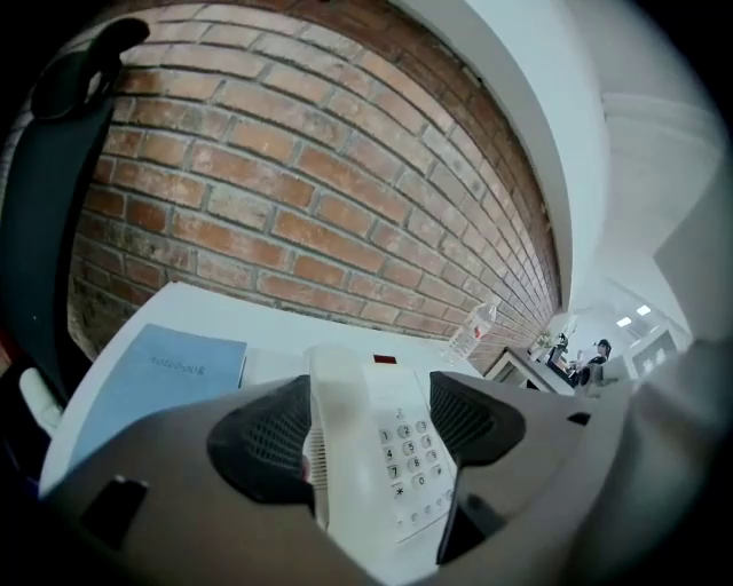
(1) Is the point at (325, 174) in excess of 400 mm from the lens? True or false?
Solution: False.
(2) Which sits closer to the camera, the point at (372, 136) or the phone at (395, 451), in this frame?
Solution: The phone at (395, 451) sits closer.
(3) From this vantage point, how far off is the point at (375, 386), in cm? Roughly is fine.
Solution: Close to 19 cm.
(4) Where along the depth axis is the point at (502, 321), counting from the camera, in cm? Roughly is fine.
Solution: Its depth is about 81 cm.
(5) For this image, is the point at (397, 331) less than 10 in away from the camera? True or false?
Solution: False.
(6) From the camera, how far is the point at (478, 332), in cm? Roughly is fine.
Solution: It's roughly 41 cm from the lens.
